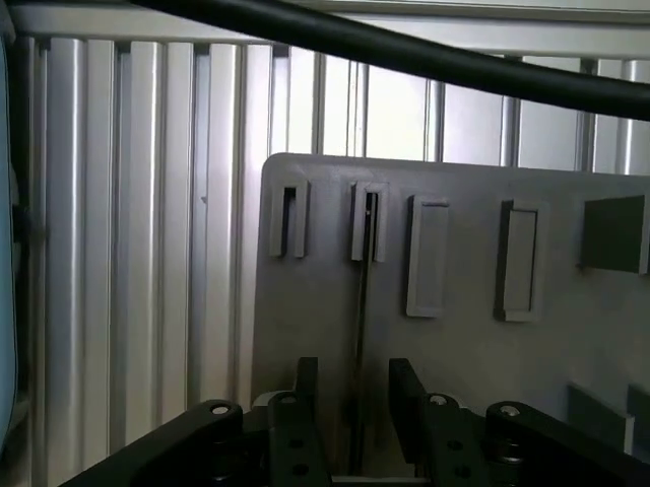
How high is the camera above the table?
The camera is at 8.1 in.
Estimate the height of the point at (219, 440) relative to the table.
It's 4.4 in up.
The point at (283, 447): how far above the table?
It's 4.9 in up.
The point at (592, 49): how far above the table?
Its height is 0.0 in.
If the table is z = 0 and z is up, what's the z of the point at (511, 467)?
Its height is 4.5 in.
